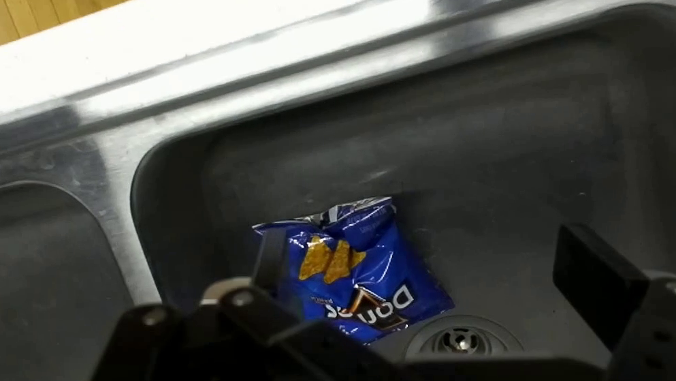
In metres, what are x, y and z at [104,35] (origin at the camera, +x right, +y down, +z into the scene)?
(-0.138, -0.091, 0.290)

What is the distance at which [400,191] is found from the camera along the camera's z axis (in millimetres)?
423

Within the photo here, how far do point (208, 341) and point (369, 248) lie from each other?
0.293 meters

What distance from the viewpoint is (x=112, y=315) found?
1.629 ft

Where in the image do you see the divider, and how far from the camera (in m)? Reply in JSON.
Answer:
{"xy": [126, 242], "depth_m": 0.328}

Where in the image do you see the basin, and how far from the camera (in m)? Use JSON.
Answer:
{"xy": [501, 155], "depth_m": 0.403}

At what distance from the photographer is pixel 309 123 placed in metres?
0.412

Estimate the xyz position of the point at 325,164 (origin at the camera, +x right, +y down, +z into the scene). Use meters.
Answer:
(-0.011, -0.022, 0.423)

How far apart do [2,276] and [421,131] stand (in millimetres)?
439

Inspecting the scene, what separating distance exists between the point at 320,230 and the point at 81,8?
1067mm

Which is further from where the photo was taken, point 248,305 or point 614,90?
point 614,90

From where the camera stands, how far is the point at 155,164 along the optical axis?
0.325 metres

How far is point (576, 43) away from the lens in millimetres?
361

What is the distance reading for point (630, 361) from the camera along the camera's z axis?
3.28 inches

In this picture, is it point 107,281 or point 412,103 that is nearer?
point 412,103

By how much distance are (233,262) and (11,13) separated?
1.131 metres

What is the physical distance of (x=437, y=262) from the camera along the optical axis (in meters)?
0.438

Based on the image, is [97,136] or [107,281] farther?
[107,281]

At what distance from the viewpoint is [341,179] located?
1.395 ft

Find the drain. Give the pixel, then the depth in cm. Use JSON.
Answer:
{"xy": [463, 340], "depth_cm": 46.0}
